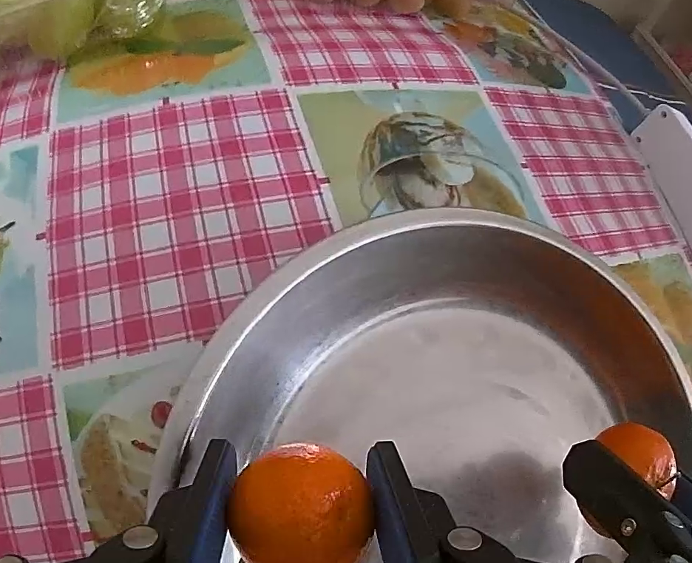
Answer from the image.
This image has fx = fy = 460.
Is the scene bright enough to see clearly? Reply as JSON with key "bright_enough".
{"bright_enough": true}

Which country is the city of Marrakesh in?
Marrakesh is in Morocco.

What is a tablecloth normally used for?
Covering and protecting a table

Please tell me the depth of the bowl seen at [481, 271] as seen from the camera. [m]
0.184 m or so.

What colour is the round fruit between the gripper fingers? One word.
Orange

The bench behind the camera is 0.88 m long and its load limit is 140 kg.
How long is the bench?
0.88 m

